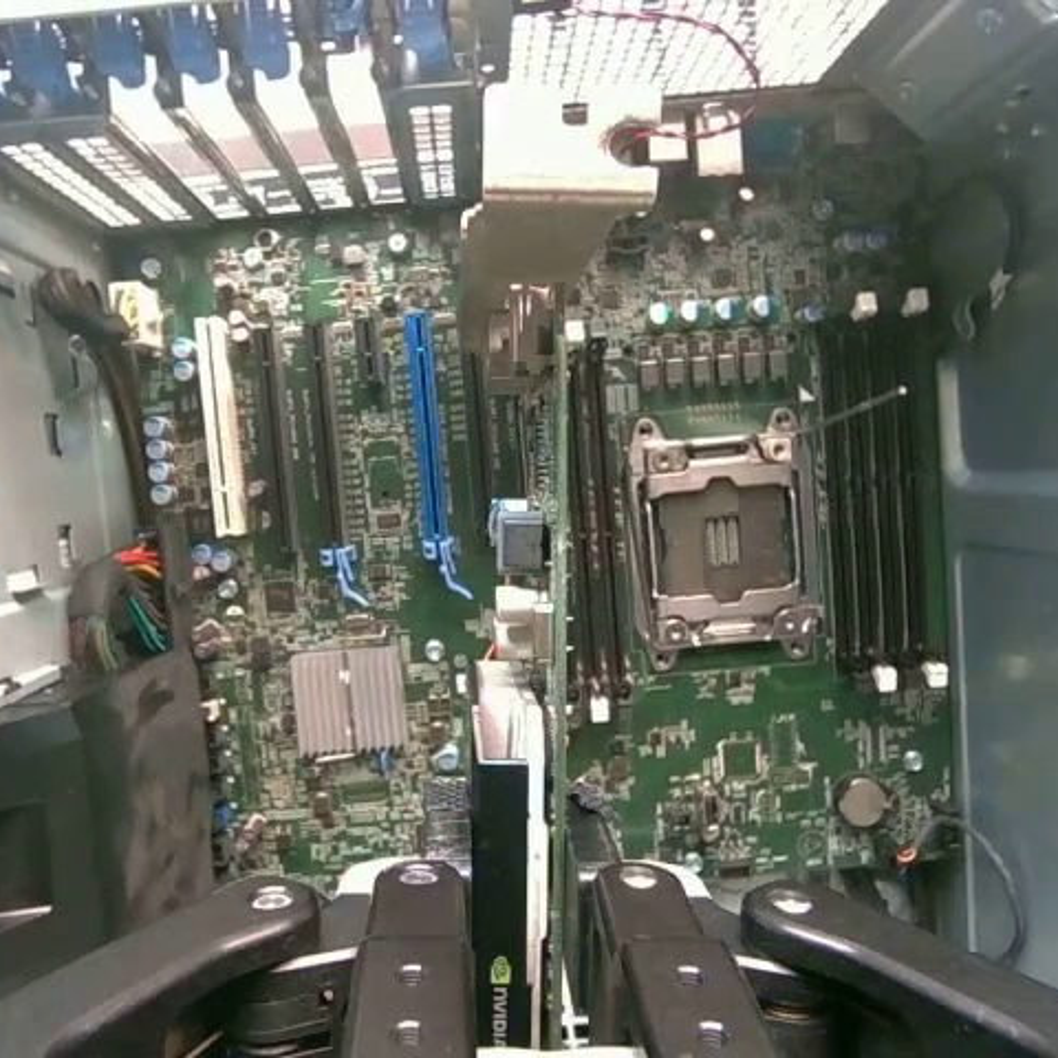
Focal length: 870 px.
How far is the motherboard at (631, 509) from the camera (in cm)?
35.3
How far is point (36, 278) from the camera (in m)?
0.290
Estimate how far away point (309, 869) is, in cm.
36.5
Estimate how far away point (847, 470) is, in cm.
35.1
